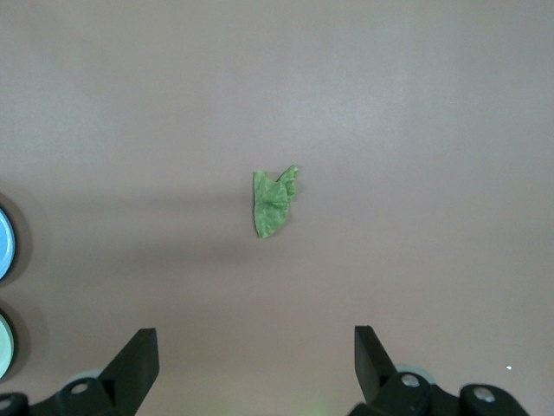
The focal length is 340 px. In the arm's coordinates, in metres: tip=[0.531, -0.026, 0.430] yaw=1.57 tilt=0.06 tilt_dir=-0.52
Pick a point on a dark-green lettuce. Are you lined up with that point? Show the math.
Dark-green lettuce: pixel (273, 202)
Going straight down, the gripper lands at: (277, 202)
Gap right in the picture ≈ -0.006 m
Gap up in the picture ≈ 0.001 m
Picture right, in the arm's axes = (cos(yaw), sin(yaw)) = (cos(1.57), sin(1.57)) = (0.001, 1.000)
Picture up, in the arm's axes = (-sin(yaw), cos(yaw)) = (-1.000, 0.001)
Move = gap right * picture right + gap up * picture up = -0.006 * (0.001, 1.000) + 0.001 * (-1.000, 0.001) = (-0.001, -0.006) m
New position = tip + move = (0.531, -0.026) + (-0.001, -0.006) = (0.530, -0.032) m
Distance to move = sqrt((-0.001)^2 + (-0.006)^2) = 0.006 m
Lined up (within 0.02 m)? 0.006 < 0.02, so yes
